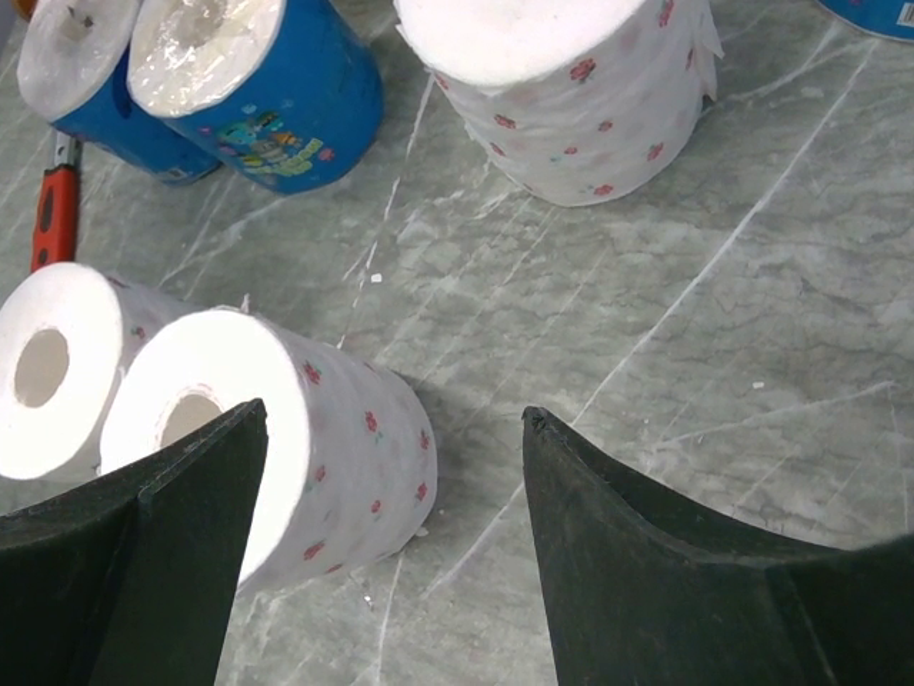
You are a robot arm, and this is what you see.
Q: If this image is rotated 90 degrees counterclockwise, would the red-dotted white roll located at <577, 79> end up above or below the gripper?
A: above
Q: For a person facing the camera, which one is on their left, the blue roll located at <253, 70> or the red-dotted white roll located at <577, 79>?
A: the red-dotted white roll
